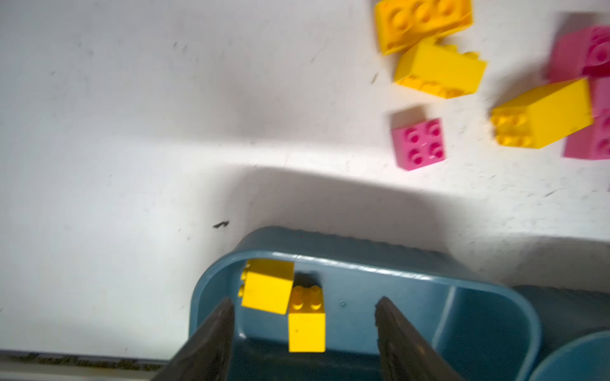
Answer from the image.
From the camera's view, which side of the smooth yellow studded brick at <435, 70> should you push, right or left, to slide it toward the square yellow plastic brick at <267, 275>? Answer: Right
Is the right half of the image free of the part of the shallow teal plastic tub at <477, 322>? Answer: No
